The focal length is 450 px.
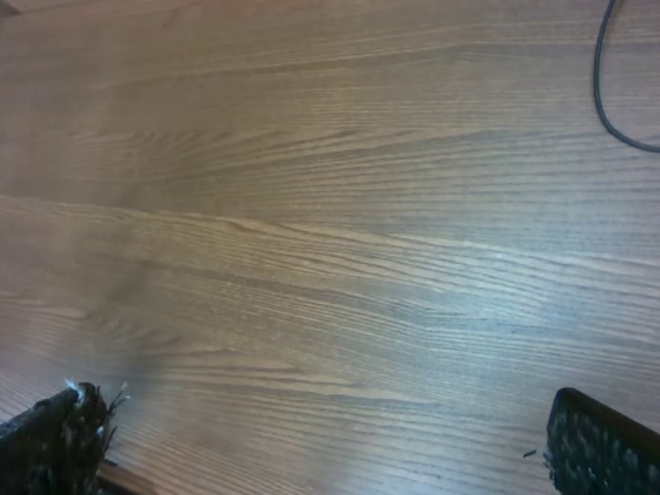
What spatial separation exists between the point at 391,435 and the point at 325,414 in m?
0.075

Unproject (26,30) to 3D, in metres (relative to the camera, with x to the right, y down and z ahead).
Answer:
(-0.601, -0.430, 0.881)

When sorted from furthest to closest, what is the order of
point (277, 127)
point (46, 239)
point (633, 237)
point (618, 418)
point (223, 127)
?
1. point (46, 239)
2. point (223, 127)
3. point (277, 127)
4. point (633, 237)
5. point (618, 418)

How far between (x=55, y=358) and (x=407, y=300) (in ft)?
1.807

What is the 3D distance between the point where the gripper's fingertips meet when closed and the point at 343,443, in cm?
41.1

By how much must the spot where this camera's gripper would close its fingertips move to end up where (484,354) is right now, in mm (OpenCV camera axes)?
(148, 68, 331)

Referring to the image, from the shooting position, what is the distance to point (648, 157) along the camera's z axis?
39.8 centimetres

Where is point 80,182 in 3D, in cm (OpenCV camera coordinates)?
(-40.6, -10.7, 72.6)

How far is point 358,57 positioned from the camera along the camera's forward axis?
54.7 cm

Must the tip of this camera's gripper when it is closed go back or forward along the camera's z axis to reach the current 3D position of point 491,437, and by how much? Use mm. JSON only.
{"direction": "forward", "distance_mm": 316}

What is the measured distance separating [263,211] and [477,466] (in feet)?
1.203

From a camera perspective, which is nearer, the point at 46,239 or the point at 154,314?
the point at 154,314

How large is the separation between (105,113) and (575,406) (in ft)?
2.653

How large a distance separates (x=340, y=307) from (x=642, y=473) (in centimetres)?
43.4

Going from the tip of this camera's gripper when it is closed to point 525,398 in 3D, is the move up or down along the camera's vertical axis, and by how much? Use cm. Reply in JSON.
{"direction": "down", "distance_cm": 10.3}

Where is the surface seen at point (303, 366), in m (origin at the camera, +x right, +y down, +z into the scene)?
(-0.030, 0.134, 0.504)

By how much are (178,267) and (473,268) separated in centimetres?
38.5

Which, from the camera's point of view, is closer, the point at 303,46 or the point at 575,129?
the point at 575,129

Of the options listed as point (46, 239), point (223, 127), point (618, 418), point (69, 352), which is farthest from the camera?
point (46, 239)

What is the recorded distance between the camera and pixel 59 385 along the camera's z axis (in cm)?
66.2

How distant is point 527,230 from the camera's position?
0.431 m

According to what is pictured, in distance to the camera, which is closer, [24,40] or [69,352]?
[69,352]

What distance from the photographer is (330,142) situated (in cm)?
54.1

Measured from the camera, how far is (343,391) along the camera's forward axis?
0.479 m

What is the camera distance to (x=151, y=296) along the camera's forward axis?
616mm

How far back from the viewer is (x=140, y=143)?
681 millimetres

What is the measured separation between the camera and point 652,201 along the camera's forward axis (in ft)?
1.283
